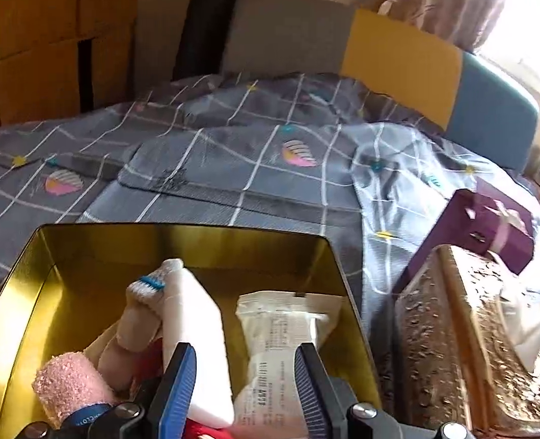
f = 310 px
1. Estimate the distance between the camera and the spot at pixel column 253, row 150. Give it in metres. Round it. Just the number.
0.49
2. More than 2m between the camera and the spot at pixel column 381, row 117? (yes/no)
No.
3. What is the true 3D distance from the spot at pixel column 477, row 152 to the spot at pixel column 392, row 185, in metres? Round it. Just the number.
0.63
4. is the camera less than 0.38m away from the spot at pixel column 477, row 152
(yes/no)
No.
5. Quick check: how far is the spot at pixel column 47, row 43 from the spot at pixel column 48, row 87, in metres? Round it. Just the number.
0.16
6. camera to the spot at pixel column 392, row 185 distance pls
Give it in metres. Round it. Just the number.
0.53
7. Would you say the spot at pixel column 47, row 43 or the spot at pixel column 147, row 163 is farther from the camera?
spot at pixel column 47, row 43
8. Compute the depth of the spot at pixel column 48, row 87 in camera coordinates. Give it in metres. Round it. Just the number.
0.76
